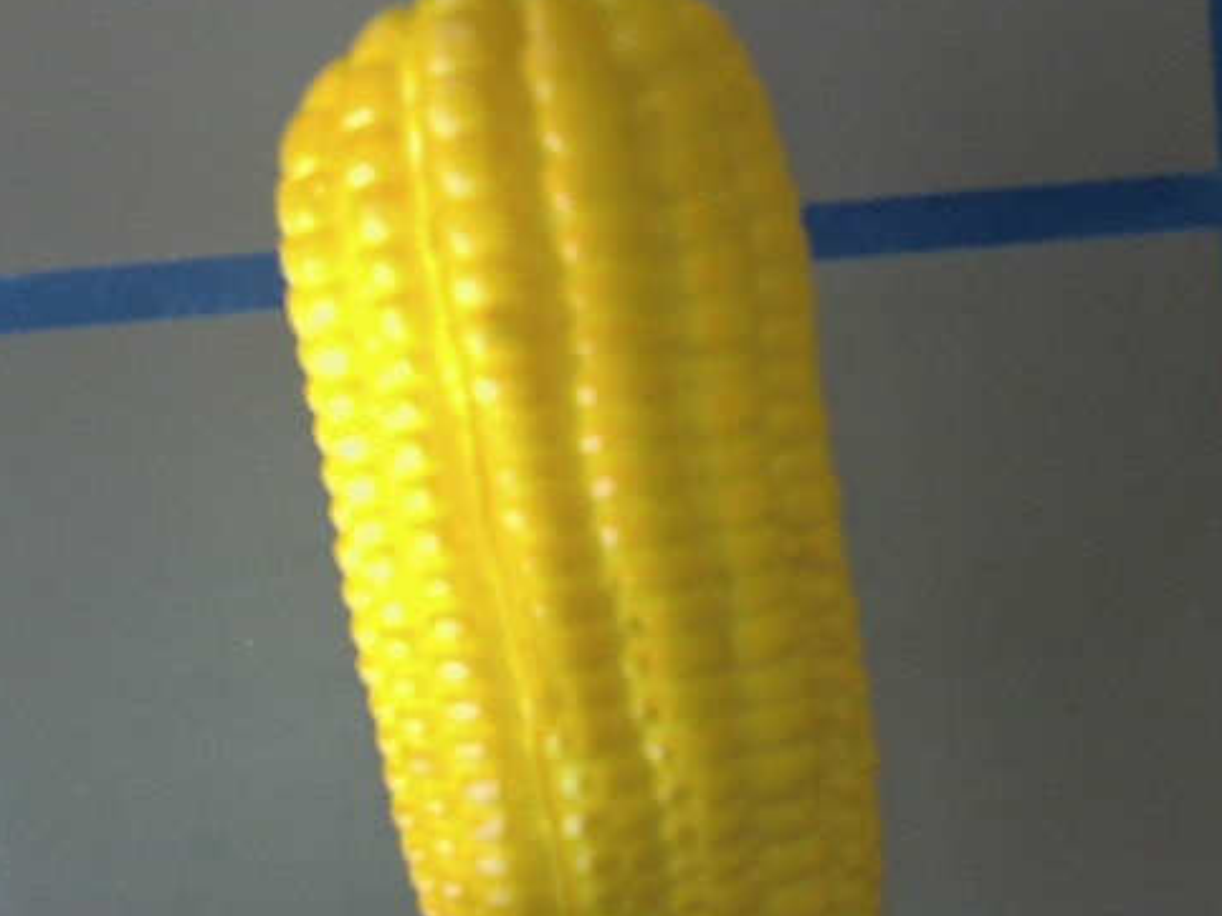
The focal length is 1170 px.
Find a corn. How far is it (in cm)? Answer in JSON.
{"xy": [547, 259], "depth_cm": 9.6}
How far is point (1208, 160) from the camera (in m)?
0.198
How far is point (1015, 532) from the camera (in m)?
0.200
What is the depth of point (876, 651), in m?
0.201
